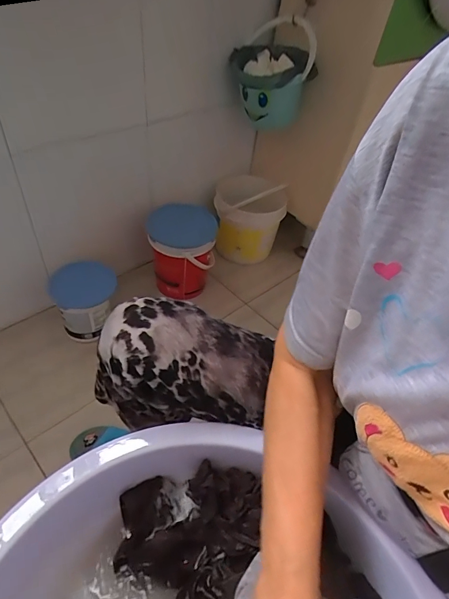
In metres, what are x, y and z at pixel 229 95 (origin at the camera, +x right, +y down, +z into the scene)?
(0.014, -0.570, 1.079)

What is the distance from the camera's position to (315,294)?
0.318m

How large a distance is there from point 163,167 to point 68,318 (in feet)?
1.709

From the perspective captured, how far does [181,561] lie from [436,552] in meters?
0.242

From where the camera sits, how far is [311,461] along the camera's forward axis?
323 mm

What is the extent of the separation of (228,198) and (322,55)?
404 mm

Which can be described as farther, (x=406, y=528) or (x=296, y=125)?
(x=296, y=125)

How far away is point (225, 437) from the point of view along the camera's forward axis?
0.427 m

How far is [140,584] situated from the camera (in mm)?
390

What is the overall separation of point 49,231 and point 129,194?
0.267m

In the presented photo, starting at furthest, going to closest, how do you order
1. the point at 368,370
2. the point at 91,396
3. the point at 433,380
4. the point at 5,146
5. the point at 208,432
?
the point at 91,396
the point at 5,146
the point at 208,432
the point at 368,370
the point at 433,380

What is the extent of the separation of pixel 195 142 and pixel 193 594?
3.520ft

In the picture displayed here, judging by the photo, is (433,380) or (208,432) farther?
(208,432)

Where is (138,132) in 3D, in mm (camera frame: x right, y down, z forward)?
(-209, -404, 934)

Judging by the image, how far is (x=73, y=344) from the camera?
2.988 feet

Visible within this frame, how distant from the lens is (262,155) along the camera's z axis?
0.981 m

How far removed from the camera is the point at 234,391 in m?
0.413

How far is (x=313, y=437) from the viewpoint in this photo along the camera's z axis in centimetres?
33.0

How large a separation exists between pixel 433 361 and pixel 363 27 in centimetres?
91.0

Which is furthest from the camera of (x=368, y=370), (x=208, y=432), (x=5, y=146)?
(x=5, y=146)

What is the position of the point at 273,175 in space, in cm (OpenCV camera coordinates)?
(13.0, -32.7, 101.7)

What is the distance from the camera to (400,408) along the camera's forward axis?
0.244m
